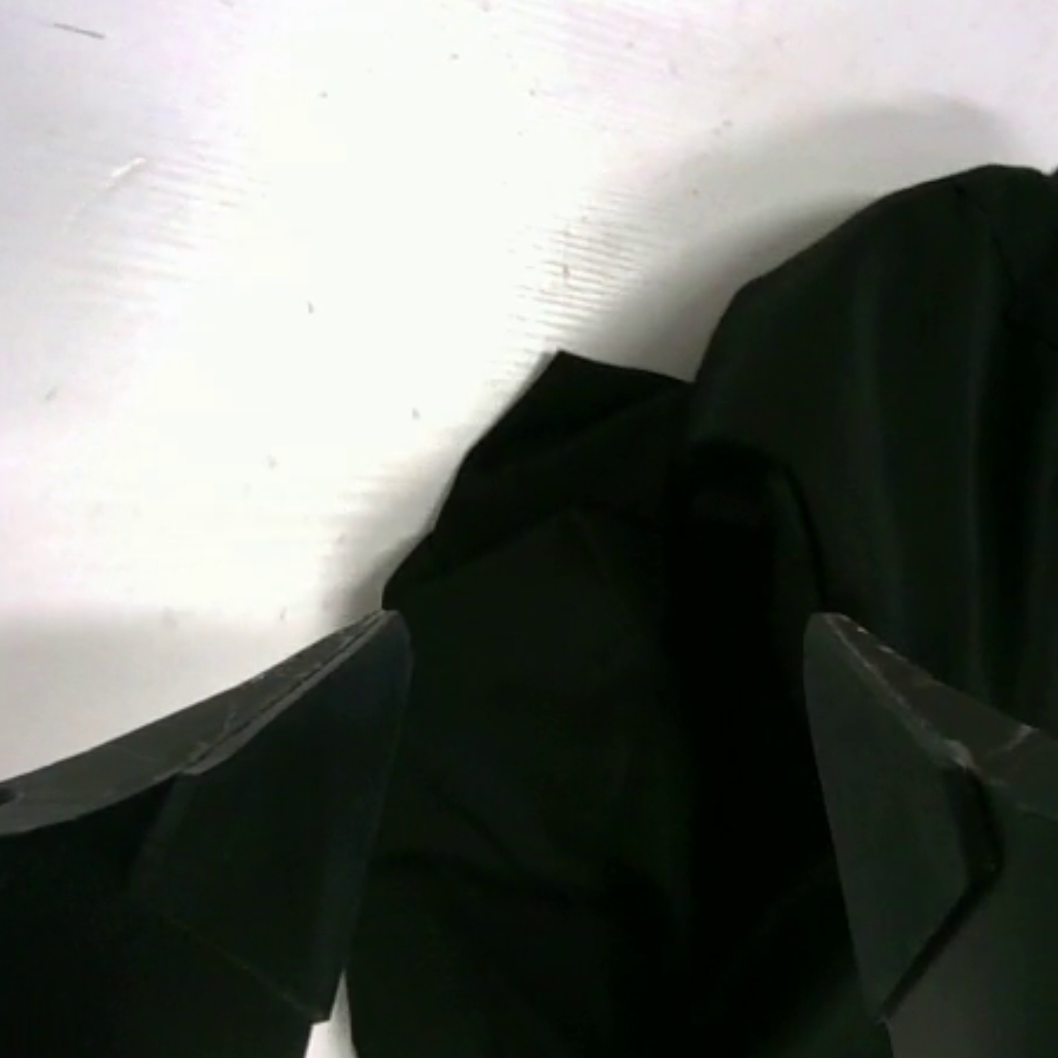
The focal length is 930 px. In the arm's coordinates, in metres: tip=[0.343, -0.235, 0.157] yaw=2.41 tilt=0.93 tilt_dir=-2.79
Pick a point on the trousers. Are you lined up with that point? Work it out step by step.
Trousers: at (1026, 430)
Going straight down, the gripper lands at: (378, 549)
Offset right in the image ≈ 0.173 m
Offset up in the image ≈ 0.033 m
Image right, in the arm's axes = (cos(yaw), sin(yaw)) = (cos(2.41), sin(2.41)) = (-0.744, 0.668)
Image up, in the arm's axes = (-sin(yaw), cos(yaw)) = (-0.668, -0.744)
Move = offset right × image right + offset up × image up = 0.173 × (-0.744, 0.668) + 0.033 × (-0.668, -0.744) = (-0.151, 0.091) m
Goal = tip + move = (0.343, -0.235) + (-0.151, 0.091) = (0.192, -0.144) m
Distance to move = √((-0.151)² + 0.091²) = 0.176 m
Lined up (within 0.02 m)? 0.176 ≥ 0.02, so no
